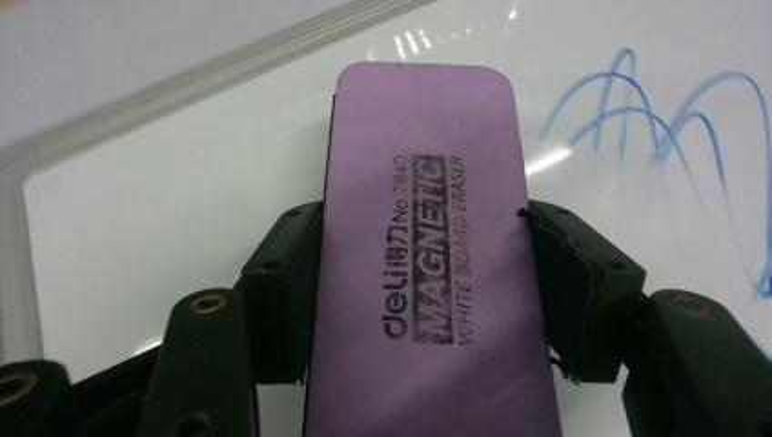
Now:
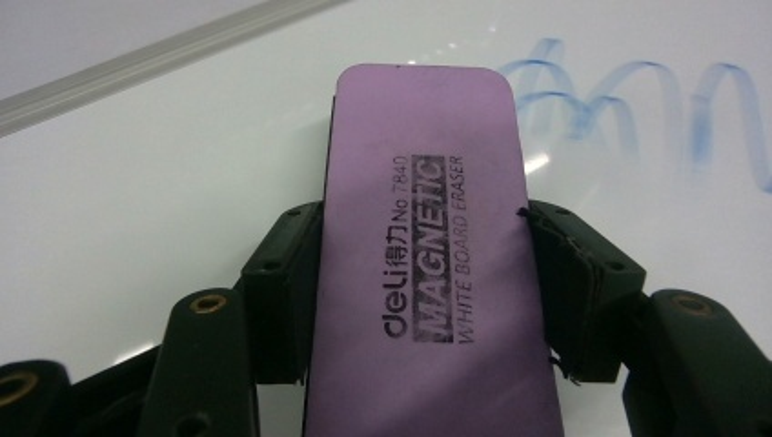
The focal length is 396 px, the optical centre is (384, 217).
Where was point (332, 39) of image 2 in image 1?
[393, 52]
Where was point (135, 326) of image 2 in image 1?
hidden
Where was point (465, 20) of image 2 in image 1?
[531, 31]
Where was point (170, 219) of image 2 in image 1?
[239, 245]
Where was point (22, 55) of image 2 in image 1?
[80, 72]
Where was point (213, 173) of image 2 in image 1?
[280, 196]
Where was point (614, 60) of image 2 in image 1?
[695, 72]
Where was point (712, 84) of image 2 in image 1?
out of view
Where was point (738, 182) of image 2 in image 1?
out of view
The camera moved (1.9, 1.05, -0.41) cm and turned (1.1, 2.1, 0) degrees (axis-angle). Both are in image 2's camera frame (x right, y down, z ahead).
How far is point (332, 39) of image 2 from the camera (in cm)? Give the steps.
Match in image 1: (393, 52)
Lens distortion: small
Without the rotation = (393, 52) rotated by (-1.1, -2.1, 0) degrees = (378, 61)
Disparity in x = 378 − 332 = 46 px
Pixels from centre = 378 − 384 = -6 px
Depth = (focal length × move right − pixels from centre × move ahead) ÷ disparity = (396 × 1.9 − (-6) × (-0.41)) ÷ 46 = (752.4 − 2.46) ÷ 46 = 749.94 ÷ 46 = 16.3 cm
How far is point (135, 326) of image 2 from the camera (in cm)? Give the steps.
Match in image 1: hidden, so can't triangulate
Depth ≈ 11.4 cm
